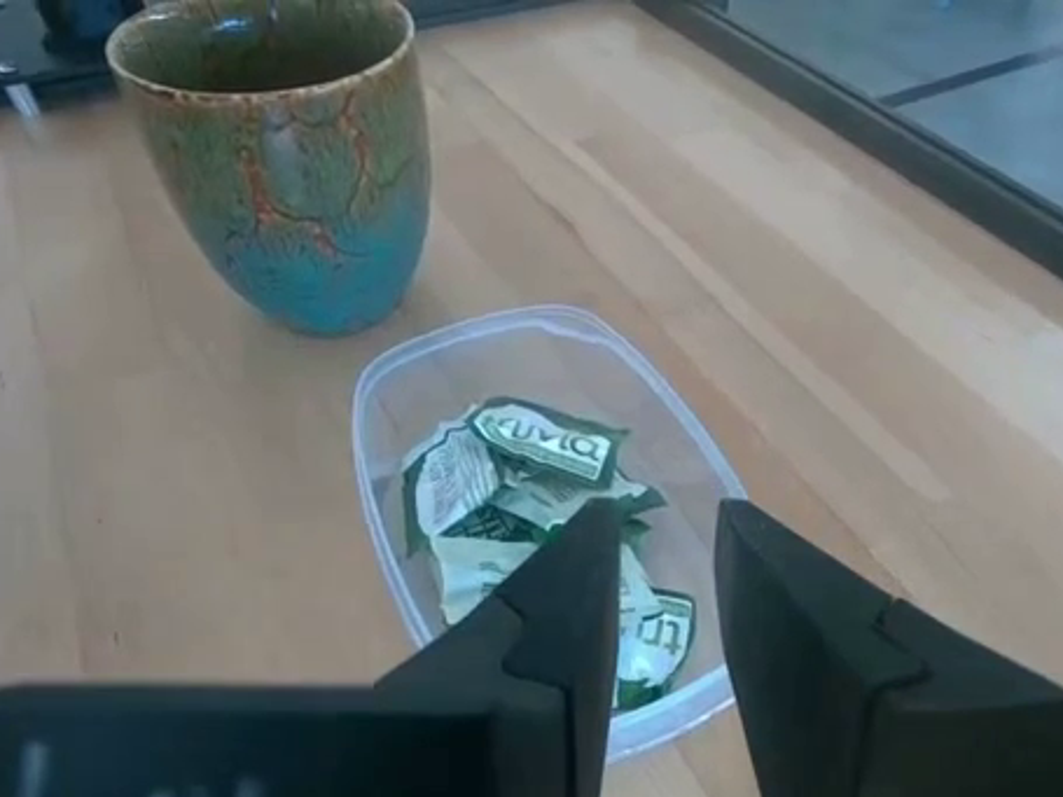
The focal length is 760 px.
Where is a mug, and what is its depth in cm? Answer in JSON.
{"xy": [276, 153], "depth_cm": 23.7}
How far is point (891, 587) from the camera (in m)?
0.249
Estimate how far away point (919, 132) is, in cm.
42.8
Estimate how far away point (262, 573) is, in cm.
24.4
